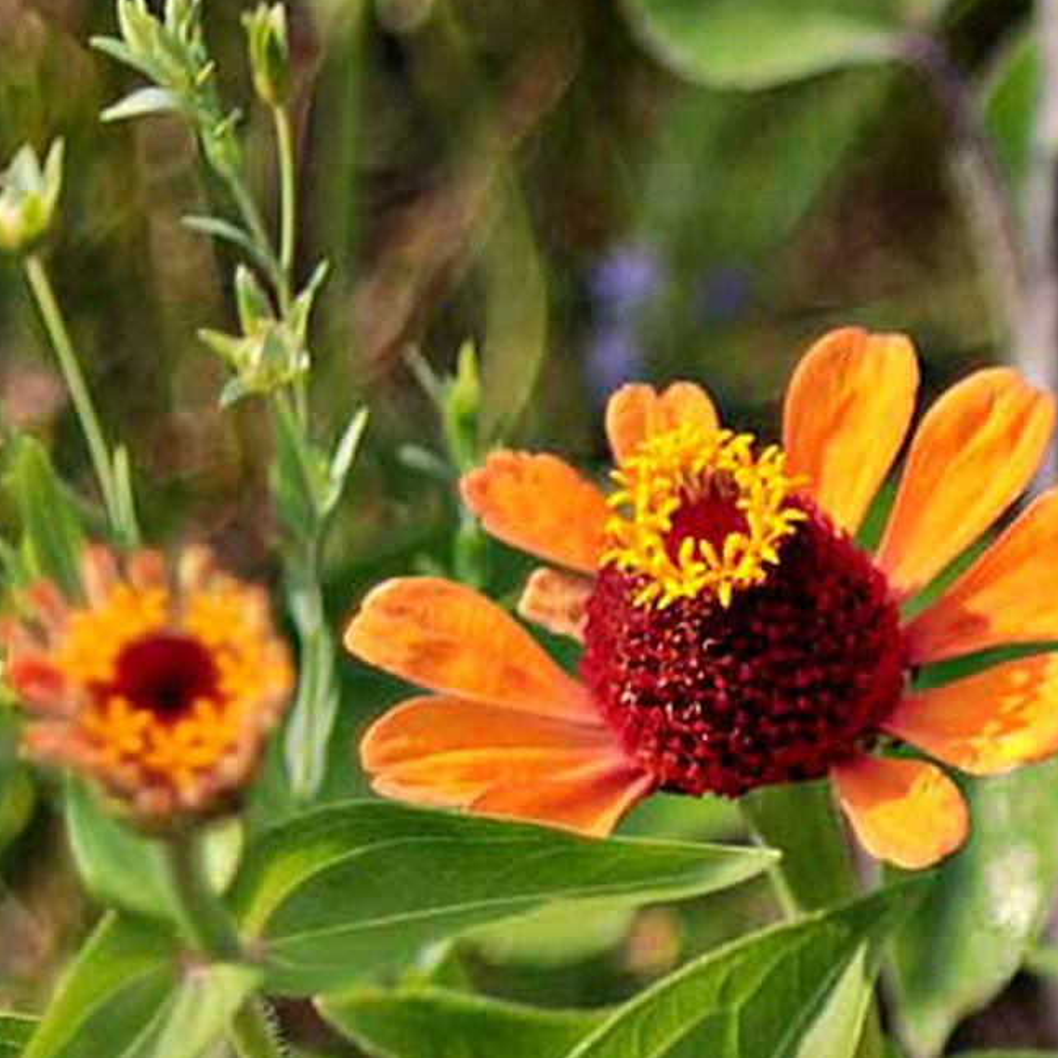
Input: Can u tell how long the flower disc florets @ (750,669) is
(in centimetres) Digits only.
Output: 2.3
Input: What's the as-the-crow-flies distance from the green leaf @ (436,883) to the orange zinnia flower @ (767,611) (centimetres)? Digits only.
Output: 3.7
